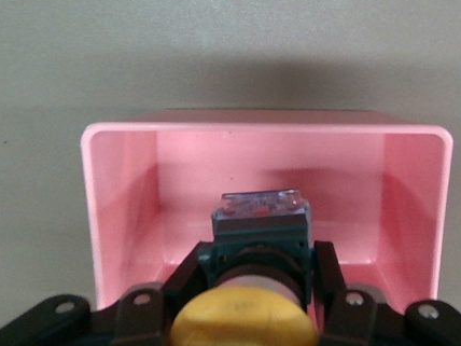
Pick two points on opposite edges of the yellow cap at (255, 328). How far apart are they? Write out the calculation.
Actual size ≈ 3.5 cm
Edges: (171, 328), (313, 328)
Size in the image = 313 − 171 = 142 px
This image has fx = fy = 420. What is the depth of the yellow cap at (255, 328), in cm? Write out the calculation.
Depth = focal length × actual size ÷ size in the image = 420 × 3.5 ÷ 142 = 10.4 cm
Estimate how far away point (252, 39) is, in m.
0.223
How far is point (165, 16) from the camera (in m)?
0.219
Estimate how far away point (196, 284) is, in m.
0.134
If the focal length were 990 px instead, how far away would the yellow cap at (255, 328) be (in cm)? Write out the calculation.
Depth = focal length × actual size ÷ size in the image = 990 × 3.5 ÷ 142 = 24.4 cm
